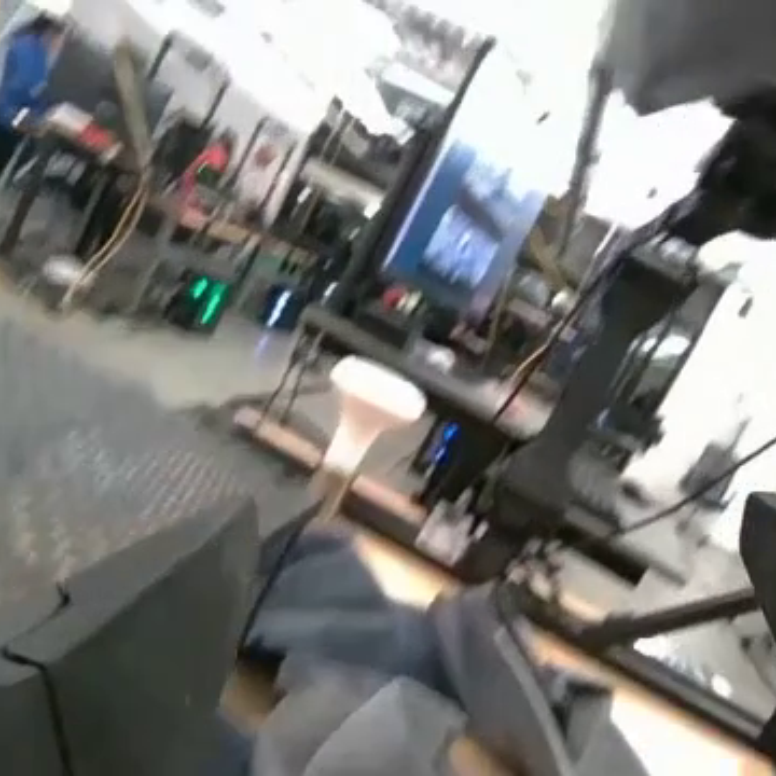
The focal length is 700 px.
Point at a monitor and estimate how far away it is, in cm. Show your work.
Location: (477, 201)
Endpoints: (429, 298), (525, 102)
Size in the image = √((525 − 429)² + (298 − 102)²) = 218 px
Physical size ≈ 43.7 cm
Depth = focal length × physical size / size in the image = 700 × 43.7 / 218 = 140.3 cm
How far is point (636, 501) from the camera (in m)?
1.633
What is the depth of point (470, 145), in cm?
128.2
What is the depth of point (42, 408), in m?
0.335
